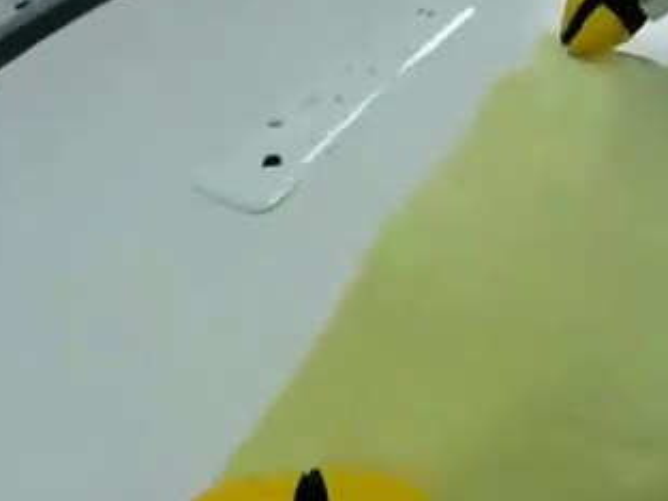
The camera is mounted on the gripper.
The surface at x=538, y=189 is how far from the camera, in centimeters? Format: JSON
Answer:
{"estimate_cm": 18}
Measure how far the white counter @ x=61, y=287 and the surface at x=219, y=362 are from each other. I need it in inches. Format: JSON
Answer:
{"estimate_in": 4}
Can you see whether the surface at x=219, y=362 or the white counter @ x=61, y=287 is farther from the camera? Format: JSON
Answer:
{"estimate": "white counter @ x=61, y=287"}
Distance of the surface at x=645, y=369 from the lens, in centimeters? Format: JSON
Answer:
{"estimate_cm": 12}
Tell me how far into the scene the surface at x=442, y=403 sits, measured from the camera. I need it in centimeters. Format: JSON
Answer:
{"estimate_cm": 13}
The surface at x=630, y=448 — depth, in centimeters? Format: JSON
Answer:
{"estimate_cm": 11}
